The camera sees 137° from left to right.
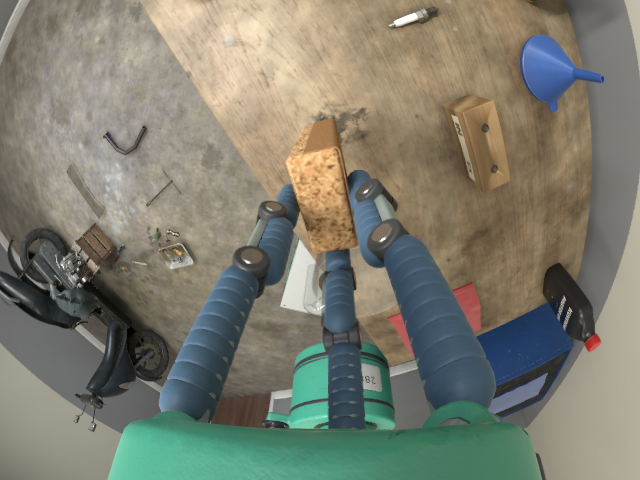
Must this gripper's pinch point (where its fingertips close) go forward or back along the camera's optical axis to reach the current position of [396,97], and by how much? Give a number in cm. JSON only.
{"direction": "forward", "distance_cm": 15.4}

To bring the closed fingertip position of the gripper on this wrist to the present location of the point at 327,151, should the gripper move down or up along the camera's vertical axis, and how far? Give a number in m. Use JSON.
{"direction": "up", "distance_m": 0.028}

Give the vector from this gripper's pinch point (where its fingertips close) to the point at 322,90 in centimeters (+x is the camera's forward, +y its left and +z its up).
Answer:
(15.4, 0.2, 18.3)

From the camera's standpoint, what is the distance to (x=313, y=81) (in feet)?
1.026

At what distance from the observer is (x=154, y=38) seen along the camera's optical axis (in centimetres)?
87.3

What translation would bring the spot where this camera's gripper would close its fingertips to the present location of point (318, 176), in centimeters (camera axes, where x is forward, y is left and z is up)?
(-3.0, 0.6, 1.7)

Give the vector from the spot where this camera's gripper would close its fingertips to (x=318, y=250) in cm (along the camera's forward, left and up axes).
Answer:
(-0.3, 0.7, -2.3)

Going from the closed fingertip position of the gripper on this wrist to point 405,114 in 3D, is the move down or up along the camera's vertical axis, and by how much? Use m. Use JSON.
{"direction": "up", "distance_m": 0.159}

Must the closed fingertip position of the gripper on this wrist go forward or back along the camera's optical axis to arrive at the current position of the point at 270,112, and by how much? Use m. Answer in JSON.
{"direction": "forward", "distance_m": 0.172}

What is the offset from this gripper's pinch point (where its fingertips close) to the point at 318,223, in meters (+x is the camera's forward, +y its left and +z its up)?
(-0.014, 0.007, -0.007)

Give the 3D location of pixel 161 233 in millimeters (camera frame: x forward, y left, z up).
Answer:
(1537, 1032, 42)

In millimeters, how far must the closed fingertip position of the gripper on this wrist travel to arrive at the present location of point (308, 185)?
32

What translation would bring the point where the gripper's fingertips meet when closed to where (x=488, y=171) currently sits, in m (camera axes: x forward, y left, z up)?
(0.135, -0.219, 0.075)

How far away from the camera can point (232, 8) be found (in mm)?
249

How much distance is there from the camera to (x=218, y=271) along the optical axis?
1701 millimetres

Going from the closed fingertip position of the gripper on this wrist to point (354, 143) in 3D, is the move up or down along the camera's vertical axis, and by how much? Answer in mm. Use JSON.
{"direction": "up", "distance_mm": 121}

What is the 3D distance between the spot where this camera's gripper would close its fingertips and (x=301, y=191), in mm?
31

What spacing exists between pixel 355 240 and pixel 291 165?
0.059 metres

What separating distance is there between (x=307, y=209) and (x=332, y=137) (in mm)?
45

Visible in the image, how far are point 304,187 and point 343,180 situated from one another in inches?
0.83
